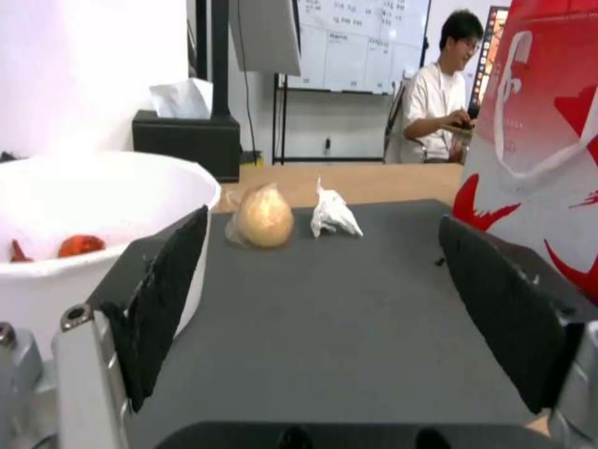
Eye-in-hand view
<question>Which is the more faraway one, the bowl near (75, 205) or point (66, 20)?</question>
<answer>Point (66, 20)</answer>
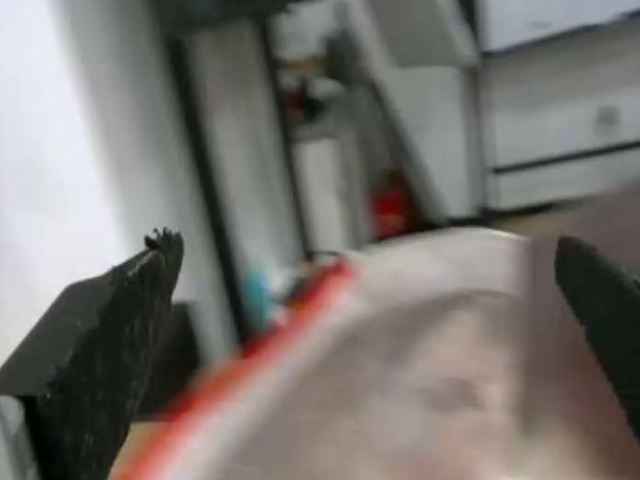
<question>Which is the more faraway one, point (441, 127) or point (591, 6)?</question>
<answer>Point (441, 127)</answer>
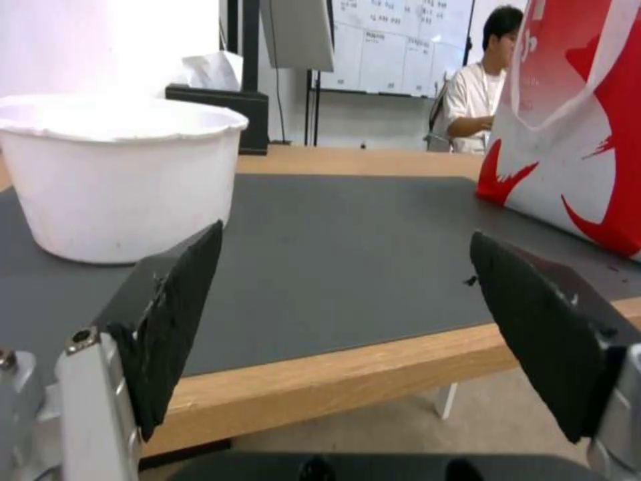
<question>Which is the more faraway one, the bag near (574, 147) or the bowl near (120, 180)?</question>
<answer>The bag</answer>
